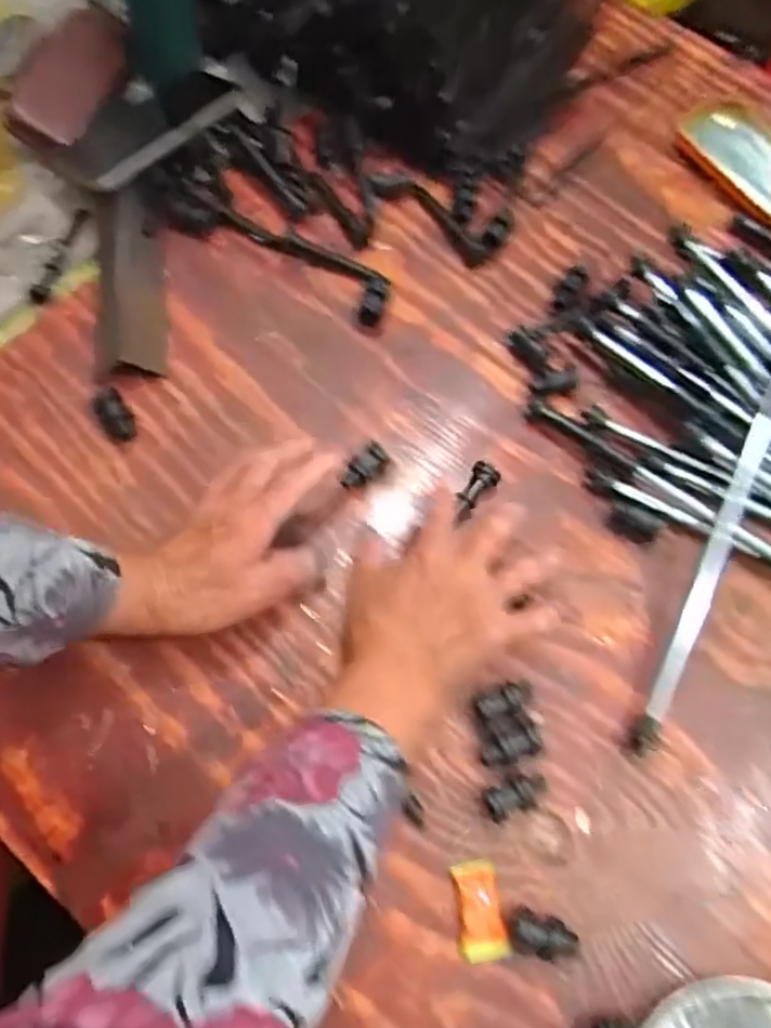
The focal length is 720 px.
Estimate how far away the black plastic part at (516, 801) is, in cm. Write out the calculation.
Endpoints: (483, 808), (545, 781)
Physical size ≈ 4.1 cm
Size in the image = √((545 − 483)² + (808 − 781)²) = 68 px
Distance from the camera = focal length × physical size / size in the image = 720 × 4.1 / 68 = 43.4 cm
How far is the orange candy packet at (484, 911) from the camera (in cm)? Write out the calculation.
Endpoints: (467, 861), (488, 963)
Physical size ≈ 6.0 cm
Size in the image = √((488 − 467)² + (963 − 861)²) = 104 px
Distance from the camera = focal length × physical size / size in the image = 720 × 6.0 / 104 = 41.5 cm
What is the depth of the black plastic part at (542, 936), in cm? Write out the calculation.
Endpoints: (505, 923), (579, 949)
Physical size ≈ 4.4 cm
Size in the image = √((579 − 505)² + (949 − 923)²) = 78 px
Distance from the camera = focal length × physical size / size in the image = 720 × 4.4 / 78 = 40.6 cm
